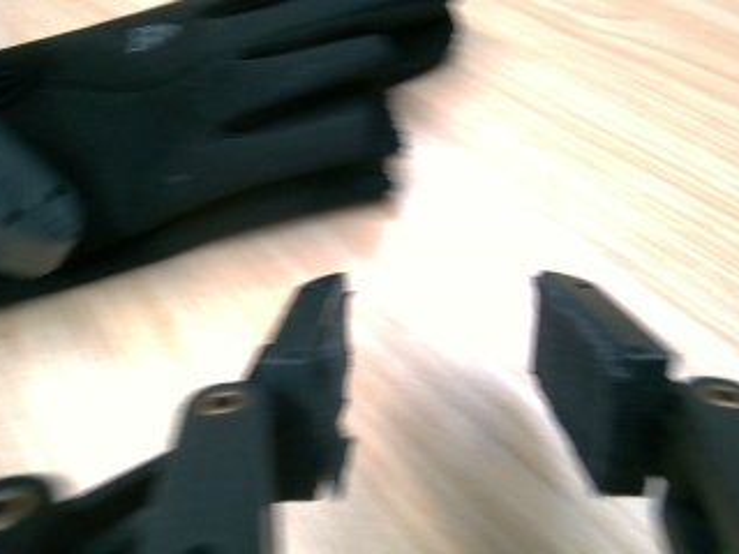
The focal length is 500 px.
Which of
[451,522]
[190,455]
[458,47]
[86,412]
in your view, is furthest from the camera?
[458,47]

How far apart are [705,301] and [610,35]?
112mm

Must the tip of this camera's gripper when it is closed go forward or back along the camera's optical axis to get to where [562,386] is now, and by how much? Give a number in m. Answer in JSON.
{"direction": "back", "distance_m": 0.030}

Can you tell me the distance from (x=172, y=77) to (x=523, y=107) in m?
0.110

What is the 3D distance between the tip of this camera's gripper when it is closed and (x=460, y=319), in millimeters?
23

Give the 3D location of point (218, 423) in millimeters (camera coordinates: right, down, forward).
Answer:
(-19, 18, 63)

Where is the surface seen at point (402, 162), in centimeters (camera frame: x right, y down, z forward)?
(1.1, -3.7, 16.3)

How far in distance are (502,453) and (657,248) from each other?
0.235ft

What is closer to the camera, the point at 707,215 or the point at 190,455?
the point at 190,455

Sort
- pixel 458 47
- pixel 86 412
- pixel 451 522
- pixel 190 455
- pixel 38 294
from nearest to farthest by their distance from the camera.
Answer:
pixel 190 455 → pixel 451 522 → pixel 86 412 → pixel 38 294 → pixel 458 47

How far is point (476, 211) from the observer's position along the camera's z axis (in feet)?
0.489

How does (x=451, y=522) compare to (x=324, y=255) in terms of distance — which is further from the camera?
(x=324, y=255)

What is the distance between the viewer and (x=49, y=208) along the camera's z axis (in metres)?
0.125

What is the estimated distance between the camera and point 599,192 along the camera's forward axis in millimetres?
146

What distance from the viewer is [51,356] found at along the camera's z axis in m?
0.145

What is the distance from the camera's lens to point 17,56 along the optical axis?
132 millimetres

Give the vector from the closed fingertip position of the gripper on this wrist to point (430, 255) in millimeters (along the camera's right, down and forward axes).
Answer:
(2, -13, 32)

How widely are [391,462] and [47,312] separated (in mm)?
111

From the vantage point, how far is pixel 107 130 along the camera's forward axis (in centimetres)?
13.8

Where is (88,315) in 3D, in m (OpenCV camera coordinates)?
(-0.081, 0.011, 0.150)

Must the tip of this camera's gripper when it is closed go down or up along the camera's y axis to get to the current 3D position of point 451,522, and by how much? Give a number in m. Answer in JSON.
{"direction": "down", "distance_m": 0.047}

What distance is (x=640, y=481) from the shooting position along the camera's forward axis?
0.070 m

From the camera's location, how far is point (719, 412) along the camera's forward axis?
0.199 ft

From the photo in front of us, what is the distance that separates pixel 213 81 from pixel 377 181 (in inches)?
2.14

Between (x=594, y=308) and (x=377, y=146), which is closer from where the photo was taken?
(x=594, y=308)

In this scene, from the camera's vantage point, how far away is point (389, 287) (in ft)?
0.460

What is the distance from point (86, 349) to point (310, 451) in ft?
0.329
